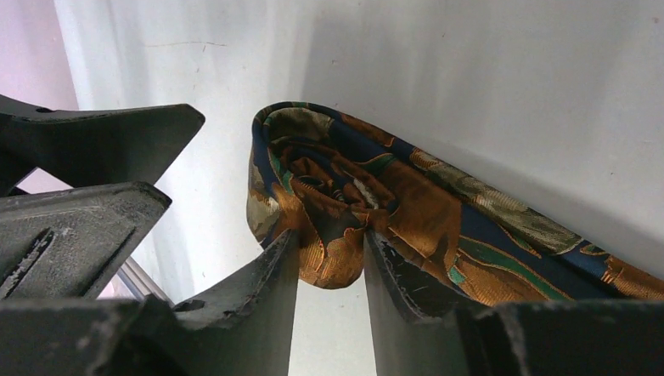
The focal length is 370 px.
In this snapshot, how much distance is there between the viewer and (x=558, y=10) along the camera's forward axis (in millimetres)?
109

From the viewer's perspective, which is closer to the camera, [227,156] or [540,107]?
[540,107]

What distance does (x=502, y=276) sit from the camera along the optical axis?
129 millimetres

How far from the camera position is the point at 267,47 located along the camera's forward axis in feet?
0.67

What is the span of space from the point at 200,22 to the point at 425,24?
6.65 inches

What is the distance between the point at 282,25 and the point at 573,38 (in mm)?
134

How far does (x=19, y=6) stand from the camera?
0.47 meters

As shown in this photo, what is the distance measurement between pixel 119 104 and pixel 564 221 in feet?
1.40

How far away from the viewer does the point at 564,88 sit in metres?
0.11

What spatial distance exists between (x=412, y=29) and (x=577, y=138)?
0.233 feet

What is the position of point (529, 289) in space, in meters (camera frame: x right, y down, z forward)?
(0.067, 0.034, 0.123)

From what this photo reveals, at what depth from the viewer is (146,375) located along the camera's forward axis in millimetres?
38

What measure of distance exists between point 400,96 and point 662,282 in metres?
0.11

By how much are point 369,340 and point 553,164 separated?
0.14 metres

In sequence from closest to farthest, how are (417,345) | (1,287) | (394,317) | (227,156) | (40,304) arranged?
1. (40,304)
2. (417,345)
3. (394,317)
4. (1,287)
5. (227,156)

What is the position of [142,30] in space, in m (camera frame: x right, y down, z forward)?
(-0.161, -0.134, 0.309)

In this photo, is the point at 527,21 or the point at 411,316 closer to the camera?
the point at 411,316

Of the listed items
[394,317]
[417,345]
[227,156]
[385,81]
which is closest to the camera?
[417,345]

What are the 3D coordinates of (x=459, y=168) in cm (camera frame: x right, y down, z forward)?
(5.0, -0.8, 14.3)

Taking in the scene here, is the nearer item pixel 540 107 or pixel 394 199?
pixel 540 107

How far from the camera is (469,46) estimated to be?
129mm

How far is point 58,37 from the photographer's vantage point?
0.50 metres

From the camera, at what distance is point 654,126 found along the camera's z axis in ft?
0.33
